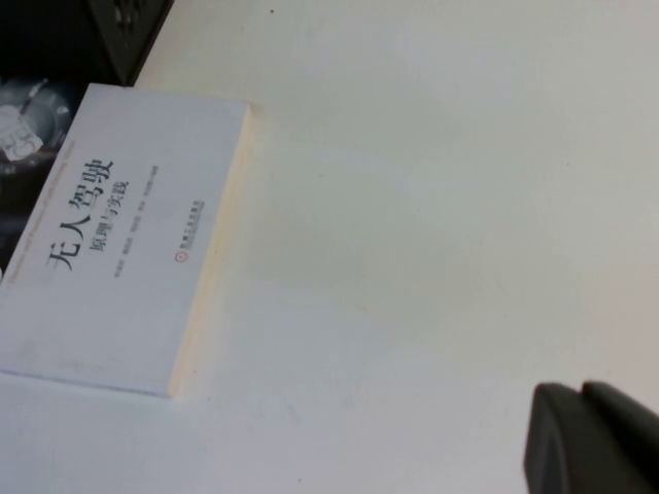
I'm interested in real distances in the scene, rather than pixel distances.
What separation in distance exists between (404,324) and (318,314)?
4.6 centimetres

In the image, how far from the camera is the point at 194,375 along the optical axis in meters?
0.319

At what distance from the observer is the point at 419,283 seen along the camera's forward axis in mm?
344

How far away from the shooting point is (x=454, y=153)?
0.386 m

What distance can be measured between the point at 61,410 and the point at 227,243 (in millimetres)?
120

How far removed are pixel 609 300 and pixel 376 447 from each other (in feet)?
0.494

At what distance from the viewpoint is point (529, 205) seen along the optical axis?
0.369m

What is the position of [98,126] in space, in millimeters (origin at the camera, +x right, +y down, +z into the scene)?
(-141, -83, 388)

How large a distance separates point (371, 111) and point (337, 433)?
0.206 metres

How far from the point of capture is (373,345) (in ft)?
1.074

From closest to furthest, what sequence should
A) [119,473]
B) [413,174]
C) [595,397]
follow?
[595,397] → [119,473] → [413,174]

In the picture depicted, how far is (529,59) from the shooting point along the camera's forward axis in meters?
0.423

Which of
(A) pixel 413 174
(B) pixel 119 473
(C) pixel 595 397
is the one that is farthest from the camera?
(A) pixel 413 174

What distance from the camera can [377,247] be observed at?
35.5cm

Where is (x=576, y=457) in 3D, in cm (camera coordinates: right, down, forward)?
(3.5, 2.8, 8.8)

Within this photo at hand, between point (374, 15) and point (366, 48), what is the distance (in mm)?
32

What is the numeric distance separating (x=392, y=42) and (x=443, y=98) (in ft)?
0.191

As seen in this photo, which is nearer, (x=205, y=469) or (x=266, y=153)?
(x=205, y=469)

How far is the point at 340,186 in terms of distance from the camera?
374 mm

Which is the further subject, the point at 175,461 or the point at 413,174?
the point at 413,174

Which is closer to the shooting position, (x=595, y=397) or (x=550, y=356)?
(x=595, y=397)

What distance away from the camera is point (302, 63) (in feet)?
1.382

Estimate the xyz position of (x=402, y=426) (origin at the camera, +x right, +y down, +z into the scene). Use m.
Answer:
(0.037, 0.082, 0.308)
